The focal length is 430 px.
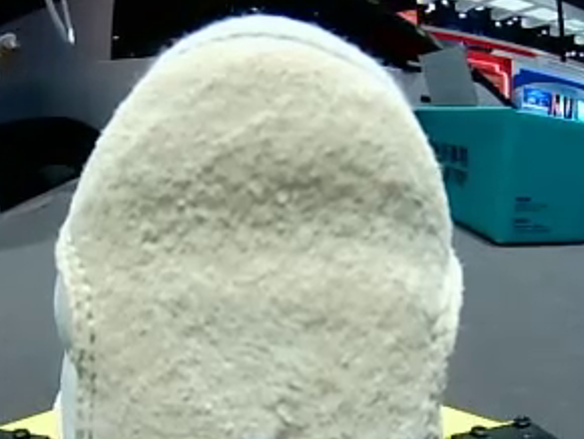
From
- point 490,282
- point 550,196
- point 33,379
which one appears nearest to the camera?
point 33,379

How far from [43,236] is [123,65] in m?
2.319

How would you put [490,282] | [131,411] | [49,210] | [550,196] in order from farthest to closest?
[49,210] → [550,196] → [490,282] → [131,411]

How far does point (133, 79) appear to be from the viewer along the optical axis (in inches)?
94.32

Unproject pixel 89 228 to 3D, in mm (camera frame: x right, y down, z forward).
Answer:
(-29, 1, 56)

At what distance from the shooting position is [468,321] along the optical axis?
24.6 cm

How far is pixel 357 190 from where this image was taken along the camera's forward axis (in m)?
0.059

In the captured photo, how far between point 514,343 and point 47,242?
1.384 ft

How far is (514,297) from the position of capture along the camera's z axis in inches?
11.02

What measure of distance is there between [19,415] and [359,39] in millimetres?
2799

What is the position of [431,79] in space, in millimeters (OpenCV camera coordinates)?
(325, -323, 911)

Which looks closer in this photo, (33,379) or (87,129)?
(33,379)

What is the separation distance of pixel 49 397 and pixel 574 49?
783.9cm

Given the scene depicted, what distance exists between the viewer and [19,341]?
0.654 feet

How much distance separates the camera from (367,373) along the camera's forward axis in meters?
0.056

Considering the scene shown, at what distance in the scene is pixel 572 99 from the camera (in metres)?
5.410

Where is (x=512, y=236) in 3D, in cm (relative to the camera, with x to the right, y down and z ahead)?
(23.2, 1.4, 40.6)

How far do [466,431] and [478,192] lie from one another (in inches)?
16.15

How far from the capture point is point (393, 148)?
0.199 feet

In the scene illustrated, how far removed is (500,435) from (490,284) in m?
0.254

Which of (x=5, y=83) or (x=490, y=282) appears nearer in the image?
(x=490, y=282)

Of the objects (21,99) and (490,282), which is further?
(21,99)

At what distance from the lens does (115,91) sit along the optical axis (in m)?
2.384
